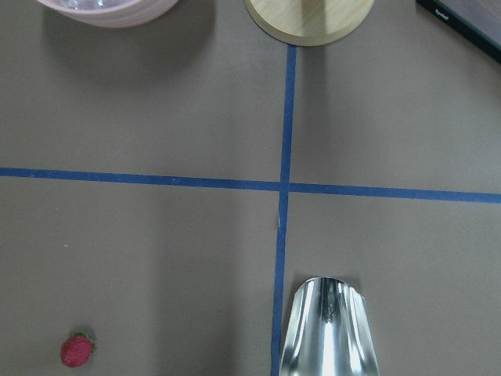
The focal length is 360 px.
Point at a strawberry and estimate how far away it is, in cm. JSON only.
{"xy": [77, 348], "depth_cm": 37.7}
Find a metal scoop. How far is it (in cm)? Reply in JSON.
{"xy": [327, 338], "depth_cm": 36.4}
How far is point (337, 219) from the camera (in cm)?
38.9
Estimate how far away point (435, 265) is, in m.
0.380
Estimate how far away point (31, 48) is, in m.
0.421
